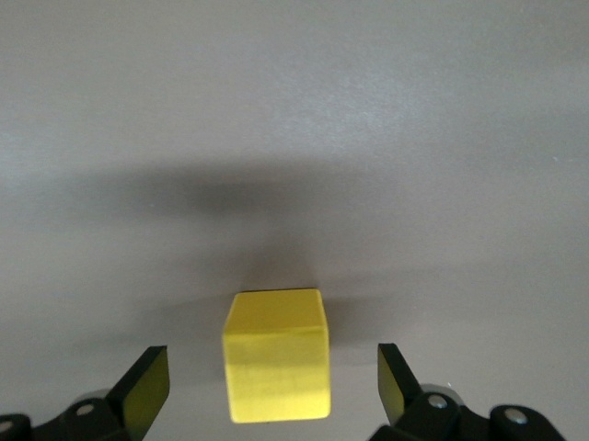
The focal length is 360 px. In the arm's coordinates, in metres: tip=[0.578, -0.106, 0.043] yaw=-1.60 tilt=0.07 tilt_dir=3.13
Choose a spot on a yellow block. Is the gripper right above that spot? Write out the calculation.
Yellow block: at (274, 334)
Where the gripper would land: (274, 342)
Gap right in the image ≈ 0.000 m
Gap up in the image ≈ 0.004 m
Image right, in the arm's axes = (cos(yaw), sin(yaw)) = (cos(-1.60), sin(-1.60)) = (-0.029, -1.000)
Image up, in the arm's axes = (-sin(yaw), cos(yaw)) = (1.000, -0.029)
Move = gap right * image right + gap up * image up = 0.000 * (-0.029, -1.000) + 0.004 * (1.000, -0.029) = (0.004, 0.000) m
New position = tip + move = (0.578, -0.106) + (0.004, 0.000) = (0.582, -0.106) m
Distance to move = sqrt(0.004^2 + 0.000^2) = 0.004 m
Lined up (within 0.02 m)? 0.004 < 0.02, so yes
